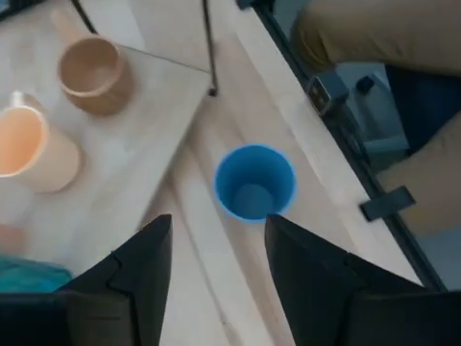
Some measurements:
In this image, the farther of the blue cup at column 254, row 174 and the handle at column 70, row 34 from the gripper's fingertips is the handle.
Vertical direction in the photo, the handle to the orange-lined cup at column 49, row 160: down.
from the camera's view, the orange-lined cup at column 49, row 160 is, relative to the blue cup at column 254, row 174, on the left.
